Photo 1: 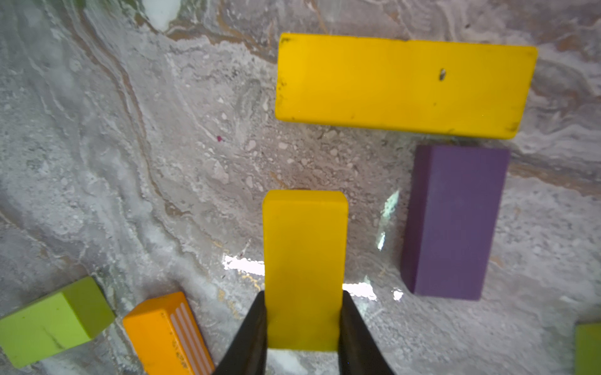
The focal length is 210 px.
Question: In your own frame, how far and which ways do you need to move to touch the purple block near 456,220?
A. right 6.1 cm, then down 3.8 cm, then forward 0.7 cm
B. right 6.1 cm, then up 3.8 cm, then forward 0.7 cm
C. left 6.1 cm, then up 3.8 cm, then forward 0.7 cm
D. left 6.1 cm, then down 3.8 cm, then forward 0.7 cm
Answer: B

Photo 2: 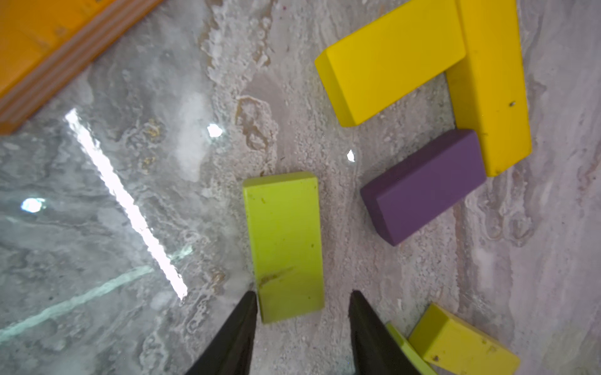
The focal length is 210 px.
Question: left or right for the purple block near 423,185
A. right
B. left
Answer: A

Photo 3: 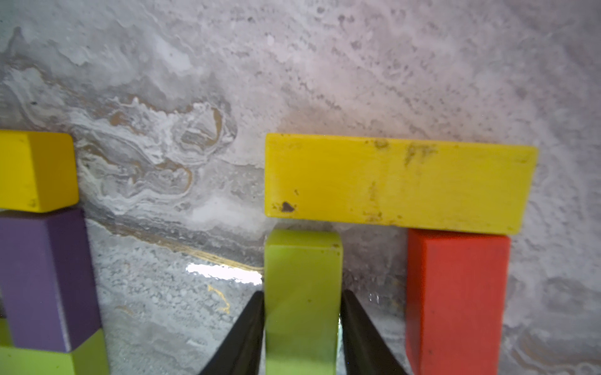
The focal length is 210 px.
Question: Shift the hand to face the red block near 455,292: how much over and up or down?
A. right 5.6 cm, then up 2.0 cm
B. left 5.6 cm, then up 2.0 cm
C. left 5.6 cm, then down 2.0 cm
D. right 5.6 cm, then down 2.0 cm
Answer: A

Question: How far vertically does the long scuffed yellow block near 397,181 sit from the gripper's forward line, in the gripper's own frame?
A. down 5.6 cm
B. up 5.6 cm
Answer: B

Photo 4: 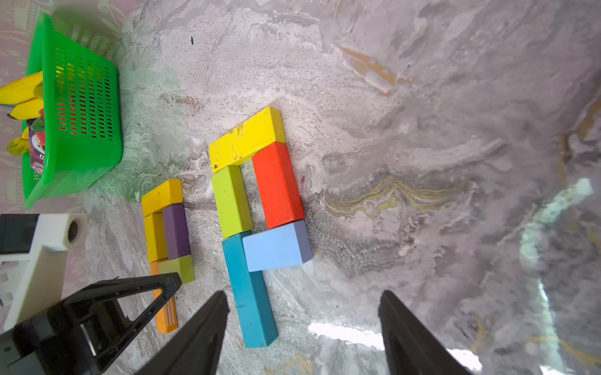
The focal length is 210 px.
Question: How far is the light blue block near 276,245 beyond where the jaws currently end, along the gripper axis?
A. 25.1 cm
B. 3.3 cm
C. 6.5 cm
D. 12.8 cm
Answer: C

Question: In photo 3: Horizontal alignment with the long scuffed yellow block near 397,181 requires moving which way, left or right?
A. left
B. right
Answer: B

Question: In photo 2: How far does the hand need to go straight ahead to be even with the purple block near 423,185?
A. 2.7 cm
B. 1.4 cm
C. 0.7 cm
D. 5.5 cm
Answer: A

